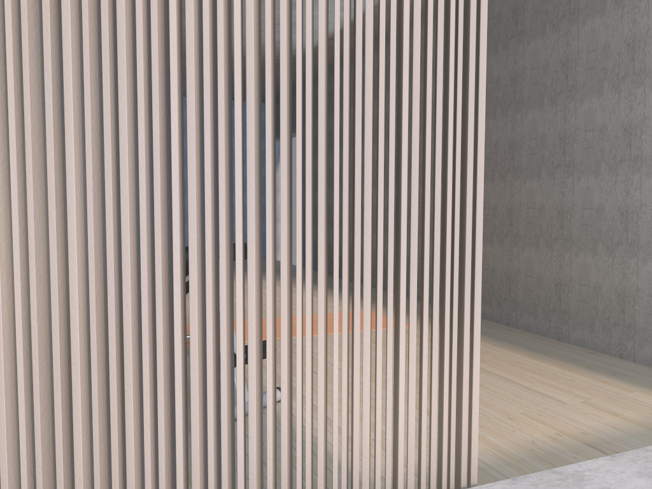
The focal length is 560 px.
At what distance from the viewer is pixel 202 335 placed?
111 centimetres

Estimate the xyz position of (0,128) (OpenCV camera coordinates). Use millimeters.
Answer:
(-544, -193, 943)

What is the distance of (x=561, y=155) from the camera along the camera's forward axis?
3.85 meters

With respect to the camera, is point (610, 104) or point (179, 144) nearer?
point (179, 144)

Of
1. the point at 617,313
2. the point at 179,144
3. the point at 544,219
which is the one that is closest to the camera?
the point at 179,144

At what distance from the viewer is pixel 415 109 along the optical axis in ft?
4.07

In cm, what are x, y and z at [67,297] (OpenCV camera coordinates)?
(-47, 10, 102)

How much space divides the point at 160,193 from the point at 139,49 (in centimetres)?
26

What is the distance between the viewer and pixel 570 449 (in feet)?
7.07

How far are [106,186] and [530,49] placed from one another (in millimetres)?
3831

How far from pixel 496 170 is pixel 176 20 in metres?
3.79

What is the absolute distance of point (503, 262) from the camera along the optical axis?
4410mm

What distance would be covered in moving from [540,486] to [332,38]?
5.65m

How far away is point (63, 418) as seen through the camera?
3.30ft

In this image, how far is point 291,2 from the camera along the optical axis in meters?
1.16

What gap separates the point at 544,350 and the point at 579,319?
336mm

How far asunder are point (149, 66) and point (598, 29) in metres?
3.38

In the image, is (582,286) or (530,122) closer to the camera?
(582,286)

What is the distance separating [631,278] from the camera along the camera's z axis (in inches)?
133

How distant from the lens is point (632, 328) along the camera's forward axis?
3372 mm

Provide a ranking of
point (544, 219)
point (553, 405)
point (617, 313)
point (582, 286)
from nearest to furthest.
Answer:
1. point (553, 405)
2. point (617, 313)
3. point (582, 286)
4. point (544, 219)

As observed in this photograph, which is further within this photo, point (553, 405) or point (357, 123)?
point (553, 405)

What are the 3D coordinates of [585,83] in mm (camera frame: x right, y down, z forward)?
(1676, -1043, 3648)
